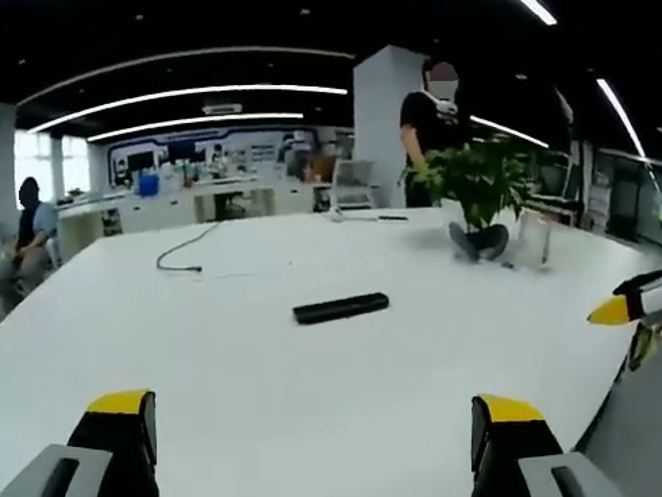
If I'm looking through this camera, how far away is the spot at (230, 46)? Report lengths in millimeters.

About 2645 millimeters

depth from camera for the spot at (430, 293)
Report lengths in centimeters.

About 47.4 centimeters

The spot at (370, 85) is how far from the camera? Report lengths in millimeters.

About 2987 millimeters

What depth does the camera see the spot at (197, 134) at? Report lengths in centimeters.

About 440.3 centimeters

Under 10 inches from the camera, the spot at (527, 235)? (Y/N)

N

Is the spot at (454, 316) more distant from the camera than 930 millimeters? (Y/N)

N

